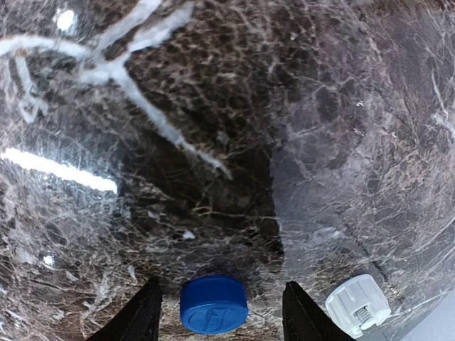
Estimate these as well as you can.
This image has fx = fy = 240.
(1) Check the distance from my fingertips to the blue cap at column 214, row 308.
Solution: 0.9 cm
